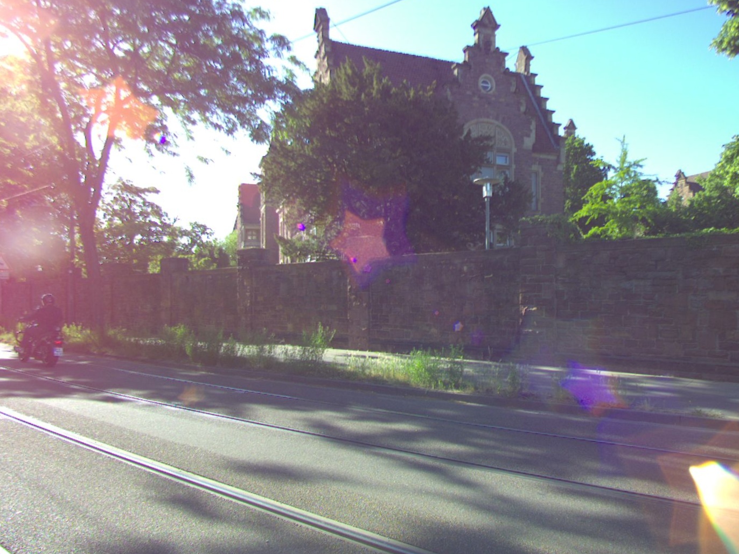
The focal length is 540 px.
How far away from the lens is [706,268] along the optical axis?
8.38 meters

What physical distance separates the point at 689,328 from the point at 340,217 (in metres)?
16.1

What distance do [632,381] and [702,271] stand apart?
2.14 m

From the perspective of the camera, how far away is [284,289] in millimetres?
15523

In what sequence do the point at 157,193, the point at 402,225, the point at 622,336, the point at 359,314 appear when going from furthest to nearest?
1. the point at 157,193
2. the point at 402,225
3. the point at 359,314
4. the point at 622,336

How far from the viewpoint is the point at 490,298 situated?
11.0 metres

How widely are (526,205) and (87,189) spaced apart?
14.0m

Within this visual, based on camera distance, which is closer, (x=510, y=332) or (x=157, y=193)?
(x=510, y=332)

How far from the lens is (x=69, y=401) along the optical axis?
853cm

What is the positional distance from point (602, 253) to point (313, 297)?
7.81 m

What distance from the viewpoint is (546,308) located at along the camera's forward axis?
1011 centimetres

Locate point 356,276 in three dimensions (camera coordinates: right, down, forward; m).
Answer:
(-0.30, -0.01, 13.51)

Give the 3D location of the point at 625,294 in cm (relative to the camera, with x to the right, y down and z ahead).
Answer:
(453, 30, 919)

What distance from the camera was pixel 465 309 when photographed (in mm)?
11403

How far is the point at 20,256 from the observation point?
126 feet

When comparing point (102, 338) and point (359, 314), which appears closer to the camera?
point (359, 314)

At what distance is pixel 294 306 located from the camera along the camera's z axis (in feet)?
50.1

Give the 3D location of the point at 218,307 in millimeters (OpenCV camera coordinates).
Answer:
(-4855, 959, 17748)

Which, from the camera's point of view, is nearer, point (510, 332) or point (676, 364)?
point (676, 364)

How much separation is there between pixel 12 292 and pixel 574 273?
32.1 m

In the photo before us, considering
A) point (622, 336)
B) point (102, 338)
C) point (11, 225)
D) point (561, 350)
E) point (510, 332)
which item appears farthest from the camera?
point (11, 225)

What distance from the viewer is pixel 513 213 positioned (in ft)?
65.1

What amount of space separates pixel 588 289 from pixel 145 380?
8.66 metres
